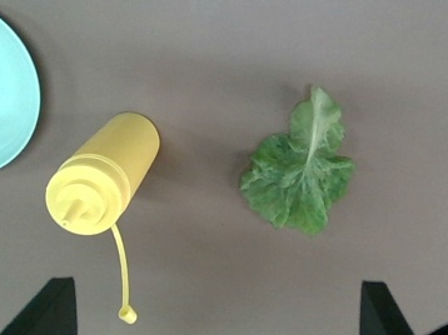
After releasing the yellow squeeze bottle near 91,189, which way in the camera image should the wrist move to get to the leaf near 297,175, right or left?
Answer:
Right
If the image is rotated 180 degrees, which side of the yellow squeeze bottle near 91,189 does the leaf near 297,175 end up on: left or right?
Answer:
Left
